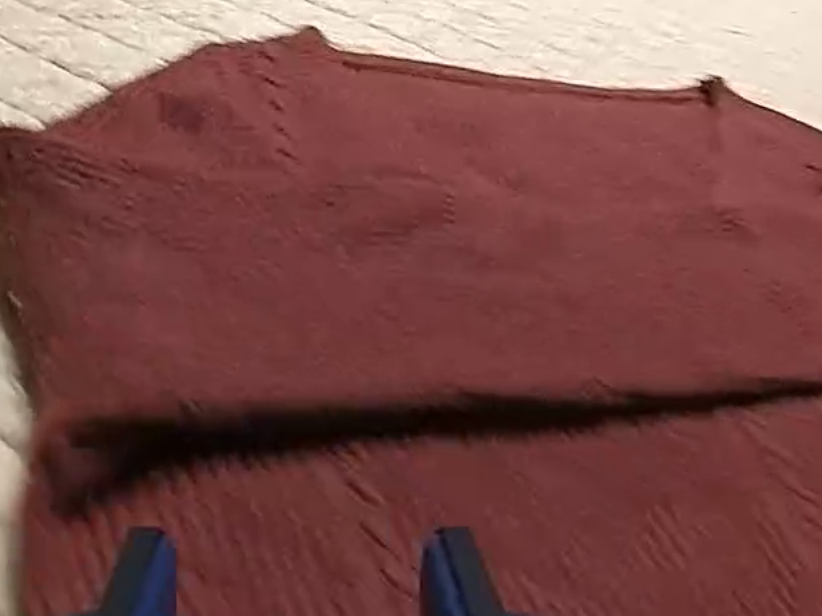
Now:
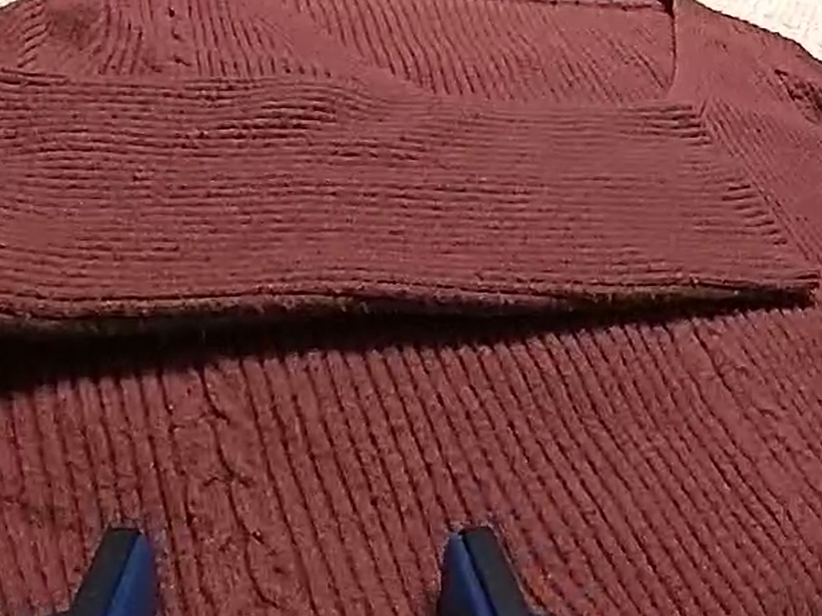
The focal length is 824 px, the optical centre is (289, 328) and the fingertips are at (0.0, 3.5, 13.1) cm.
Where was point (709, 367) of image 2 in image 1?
[750, 454]
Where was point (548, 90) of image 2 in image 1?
[609, 187]
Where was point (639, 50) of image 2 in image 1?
[686, 145]
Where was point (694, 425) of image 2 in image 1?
[738, 506]
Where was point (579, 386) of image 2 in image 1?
[644, 472]
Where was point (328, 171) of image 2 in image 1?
[430, 270]
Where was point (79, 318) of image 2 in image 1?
[236, 410]
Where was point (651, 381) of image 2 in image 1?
[703, 467]
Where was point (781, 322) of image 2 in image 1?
[810, 411]
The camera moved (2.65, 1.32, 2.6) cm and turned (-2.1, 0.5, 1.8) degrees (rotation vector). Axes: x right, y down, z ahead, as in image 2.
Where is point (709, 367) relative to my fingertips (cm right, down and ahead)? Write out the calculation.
Same point in image 1: (750, 454)
Lens distortion: too large to triangulate
Depth ≈ 16.3 cm
Right of the camera ≈ 9.2 cm
Down from the camera ≈ 0.9 cm
Offset = (right, down, depth) - fingertips = (9.2, 0.9, 16.3) - (0.0, 3.5, 13.1) = (9.2, -2.6, 3.2) cm
Is that point where the fingertips would close? no
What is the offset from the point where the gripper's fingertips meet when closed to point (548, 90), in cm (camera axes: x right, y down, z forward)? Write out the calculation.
Same point in image 1: (609, 187)
Lens distortion: too large to triangulate
Depth ≈ 24.4 cm
Right of the camera ≈ 8.2 cm
Down from the camera ≈ -7.6 cm
Offset = (right, down, depth) - fingertips = (8.2, -7.6, 24.4) - (0.0, 3.5, 13.1) = (8.2, -11.1, 11.3) cm
Is that point where the fingertips would close? no
